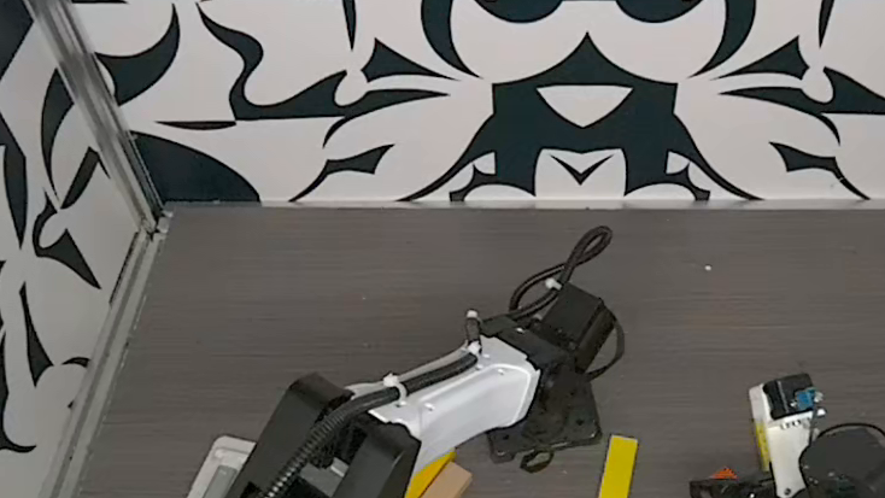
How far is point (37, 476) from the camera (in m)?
1.029
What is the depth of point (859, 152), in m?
1.215
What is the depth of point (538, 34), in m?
1.077
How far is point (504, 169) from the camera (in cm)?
123.0
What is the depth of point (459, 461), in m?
0.977
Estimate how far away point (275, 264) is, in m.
1.218
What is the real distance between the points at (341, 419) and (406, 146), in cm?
68.1
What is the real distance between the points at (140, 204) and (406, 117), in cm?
38.6
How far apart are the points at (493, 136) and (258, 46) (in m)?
0.304
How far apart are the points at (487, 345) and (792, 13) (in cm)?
60.6
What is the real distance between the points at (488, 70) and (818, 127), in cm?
43.4
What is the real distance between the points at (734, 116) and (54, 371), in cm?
87.6
